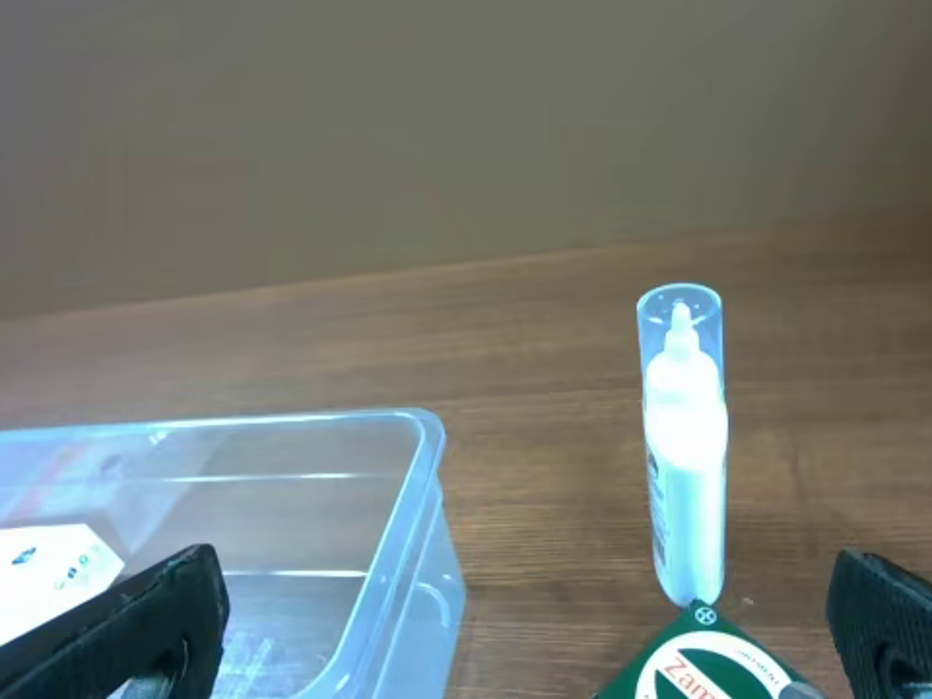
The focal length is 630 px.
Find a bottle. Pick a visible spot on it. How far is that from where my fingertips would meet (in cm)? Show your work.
Where the fingertips would meet: at (542, 578), depth ≈ 9.5 cm
Bottle: at (680, 443), depth ≈ 21.7 cm
Forward = object depth − fingertip depth = 21.7 − 9.5 = 12.2 cm
Right of the fingertips ≈ 4.7 cm
Down from the fingertips ≈ -0.2 cm
Straight-line distance = √(forward² + right² + down²) = √(12.2² + 4.7² + (-0.2)²) = 13.1 cm
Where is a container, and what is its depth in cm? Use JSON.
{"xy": [305, 492], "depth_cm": 29.8}
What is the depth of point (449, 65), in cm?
52.7
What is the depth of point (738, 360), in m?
0.419
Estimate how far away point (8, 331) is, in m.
0.686
